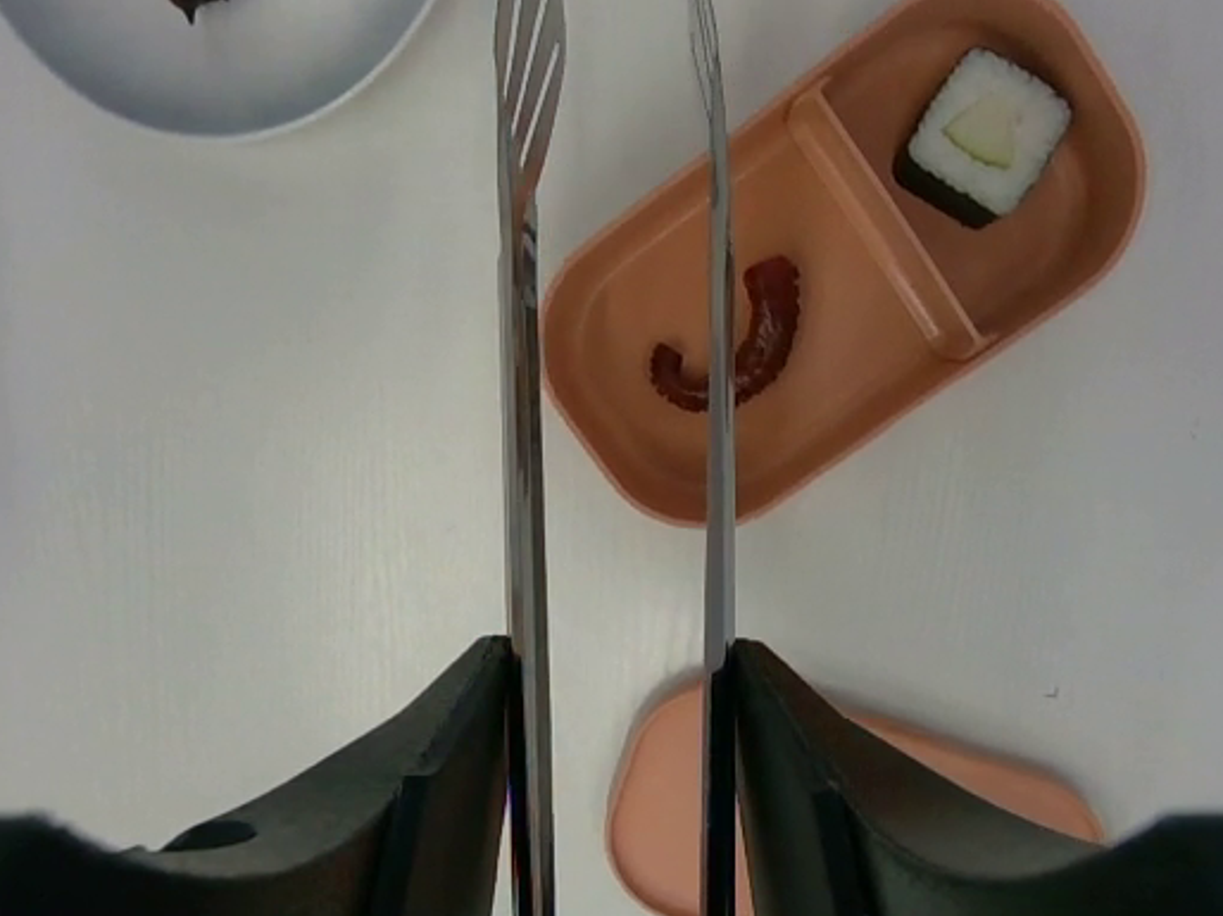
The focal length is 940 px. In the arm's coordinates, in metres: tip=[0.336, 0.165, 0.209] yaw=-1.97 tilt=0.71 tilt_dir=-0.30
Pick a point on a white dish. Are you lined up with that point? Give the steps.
White dish: pixel (305, 29)
Going straight down, the gripper lands at: (668, 518)
Gap right in the picture ≈ -0.121 m
Gap up in the picture ≈ 0.162 m
Picture right, in the arm's axes = (cos(yaw), sin(yaw)) = (cos(-1.97), sin(-1.97)) = (-0.389, -0.921)
Picture up, in the arm's axes = (-sin(yaw), cos(yaw)) = (0.921, -0.389)
Move = gap right * picture right + gap up * picture up = -0.121 * (-0.389, -0.921) + 0.162 * (0.921, -0.389) = (0.196, 0.048) m
Target = tip + move = (0.336, 0.165) + (0.196, 0.048) = (0.532, 0.213) m
Length of the move = sqrt(0.196^2 + 0.048^2) = 0.202 m
Lined up (within 0.02 m)? 0.202 >= 0.02, so no
